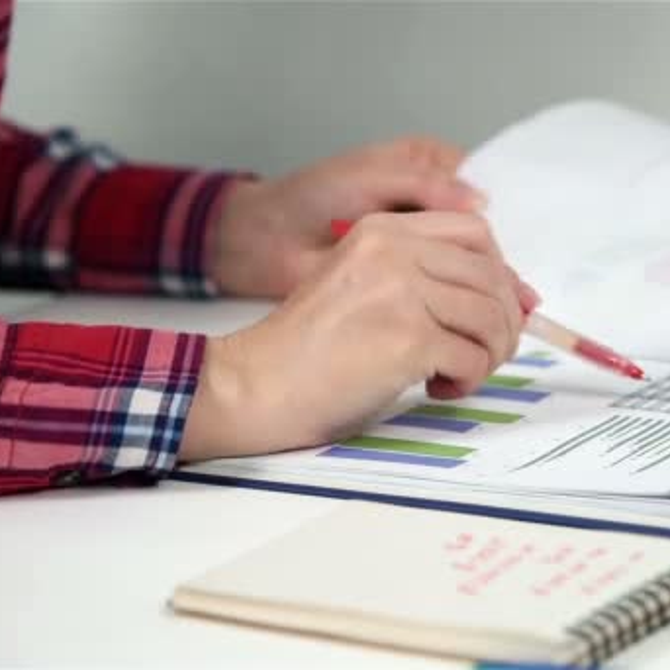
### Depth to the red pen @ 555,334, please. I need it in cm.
95.8 cm.

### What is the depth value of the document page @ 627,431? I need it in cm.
89.7 cm.

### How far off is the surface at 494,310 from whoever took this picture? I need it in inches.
36.2 in.

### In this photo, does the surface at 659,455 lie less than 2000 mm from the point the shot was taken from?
Yes.

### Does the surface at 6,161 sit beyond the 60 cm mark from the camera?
Yes.

